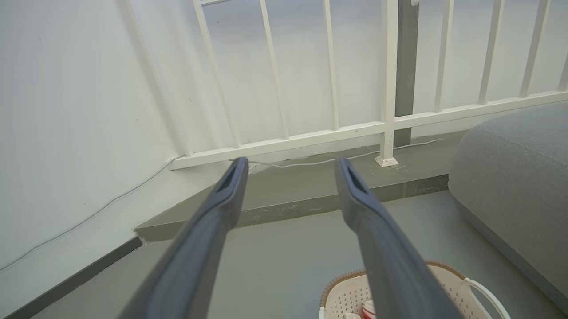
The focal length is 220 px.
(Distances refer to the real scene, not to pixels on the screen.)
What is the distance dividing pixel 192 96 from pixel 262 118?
324mm

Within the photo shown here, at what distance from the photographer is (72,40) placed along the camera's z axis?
1.825 ft

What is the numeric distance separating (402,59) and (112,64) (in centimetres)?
105.5

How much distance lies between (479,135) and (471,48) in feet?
2.112

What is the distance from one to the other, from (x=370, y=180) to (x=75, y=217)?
0.992 m

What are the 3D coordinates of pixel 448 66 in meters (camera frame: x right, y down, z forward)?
(0.738, -0.379, 0.942)

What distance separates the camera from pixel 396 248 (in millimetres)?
61

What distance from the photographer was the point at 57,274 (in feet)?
2.082

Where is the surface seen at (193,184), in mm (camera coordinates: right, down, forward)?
(-386, 142, 919)

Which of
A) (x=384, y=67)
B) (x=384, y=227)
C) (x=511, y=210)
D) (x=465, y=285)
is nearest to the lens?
(x=384, y=227)

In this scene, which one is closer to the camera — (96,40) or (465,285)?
(465,285)

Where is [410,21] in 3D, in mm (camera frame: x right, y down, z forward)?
(503, -515, 836)

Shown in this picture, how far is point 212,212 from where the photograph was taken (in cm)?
7.3

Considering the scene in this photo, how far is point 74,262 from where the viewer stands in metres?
0.663

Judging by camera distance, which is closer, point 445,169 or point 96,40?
point 96,40

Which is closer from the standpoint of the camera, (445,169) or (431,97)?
(445,169)

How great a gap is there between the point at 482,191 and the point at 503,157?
10.1 cm

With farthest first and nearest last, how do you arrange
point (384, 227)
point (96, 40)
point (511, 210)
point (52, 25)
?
point (96, 40) → point (52, 25) → point (511, 210) → point (384, 227)

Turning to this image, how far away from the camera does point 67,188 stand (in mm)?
617

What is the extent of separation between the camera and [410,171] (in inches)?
32.15

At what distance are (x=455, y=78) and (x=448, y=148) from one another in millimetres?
337

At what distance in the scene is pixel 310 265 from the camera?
62.2cm

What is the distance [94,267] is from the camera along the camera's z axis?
703 mm
